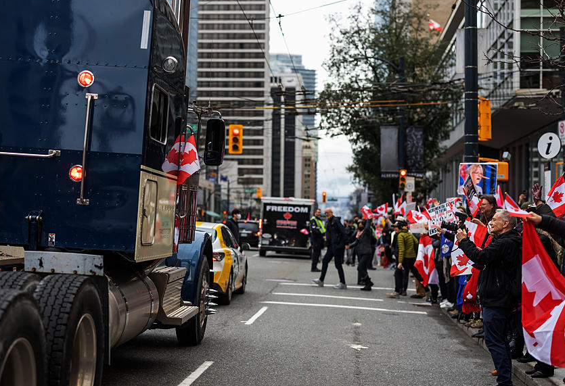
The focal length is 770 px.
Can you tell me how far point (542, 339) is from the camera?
6.67 m

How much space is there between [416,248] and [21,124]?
45.0 feet

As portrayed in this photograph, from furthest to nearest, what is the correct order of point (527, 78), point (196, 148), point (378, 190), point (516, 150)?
1. point (378, 190)
2. point (516, 150)
3. point (527, 78)
4. point (196, 148)

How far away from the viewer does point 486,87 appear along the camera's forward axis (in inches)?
1464

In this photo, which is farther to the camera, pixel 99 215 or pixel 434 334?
pixel 434 334

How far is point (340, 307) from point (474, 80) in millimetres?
5193

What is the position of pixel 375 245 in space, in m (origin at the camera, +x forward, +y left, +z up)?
(32.83, -3.92, -2.23)

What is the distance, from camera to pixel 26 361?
4.09m

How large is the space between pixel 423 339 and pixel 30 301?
8407 mm

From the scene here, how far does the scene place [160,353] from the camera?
9204 millimetres

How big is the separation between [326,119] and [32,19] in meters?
35.4

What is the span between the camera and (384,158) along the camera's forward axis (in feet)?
110

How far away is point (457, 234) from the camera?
7.76m

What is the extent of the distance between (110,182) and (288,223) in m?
29.3

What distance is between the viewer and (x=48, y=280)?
16.3ft

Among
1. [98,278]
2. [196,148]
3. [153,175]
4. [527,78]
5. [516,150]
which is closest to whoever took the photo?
[98,278]

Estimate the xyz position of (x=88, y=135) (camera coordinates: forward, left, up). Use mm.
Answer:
(6115, 1540, 456)

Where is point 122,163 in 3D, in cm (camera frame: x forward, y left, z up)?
(621, 129, 23)

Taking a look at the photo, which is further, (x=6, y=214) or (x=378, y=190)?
(x=378, y=190)

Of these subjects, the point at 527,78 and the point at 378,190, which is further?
the point at 378,190

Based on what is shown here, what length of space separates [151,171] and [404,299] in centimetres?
1226

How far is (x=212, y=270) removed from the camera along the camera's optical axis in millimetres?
11066

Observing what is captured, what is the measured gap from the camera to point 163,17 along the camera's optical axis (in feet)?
22.2
